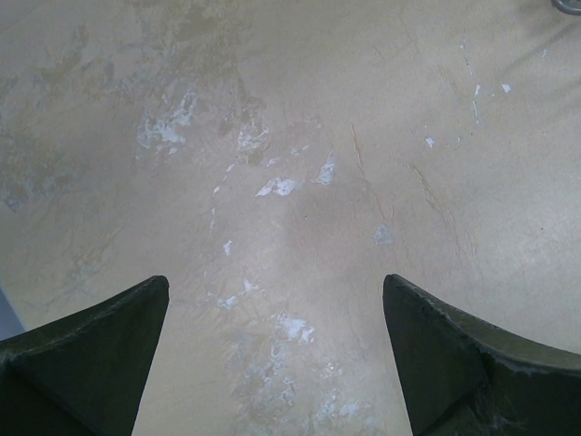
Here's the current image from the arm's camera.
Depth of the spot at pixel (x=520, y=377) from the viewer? Estimated at 6.0 centimeters.
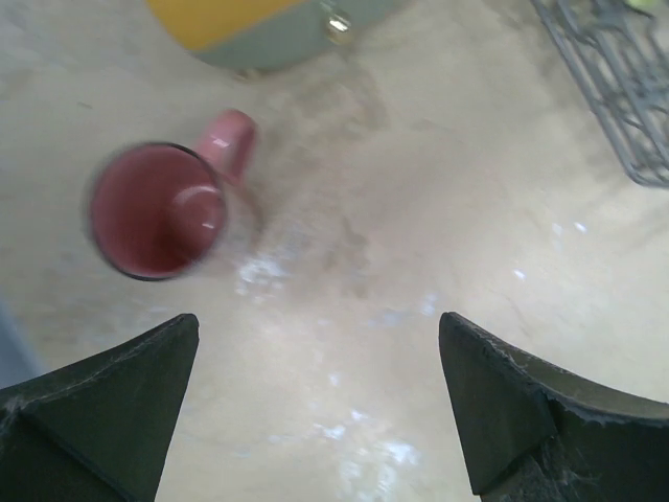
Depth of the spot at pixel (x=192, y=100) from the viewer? Estimated at 37.0 centimeters.
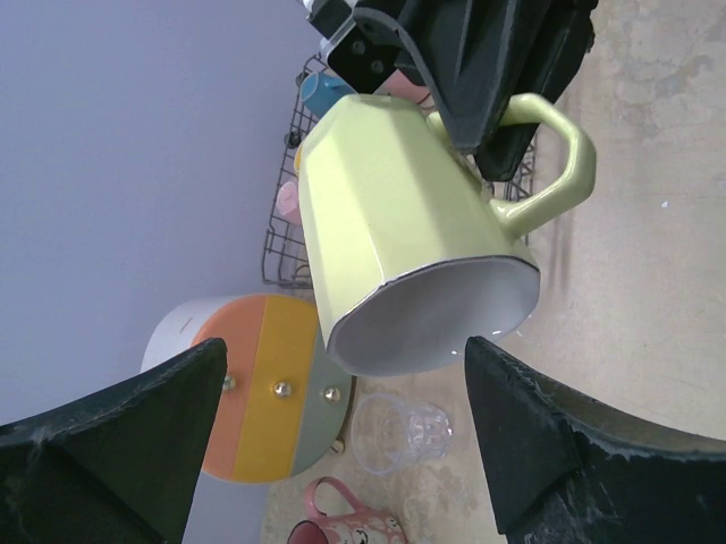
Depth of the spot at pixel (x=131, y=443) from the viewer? Estimated at 8.8 centimeters.
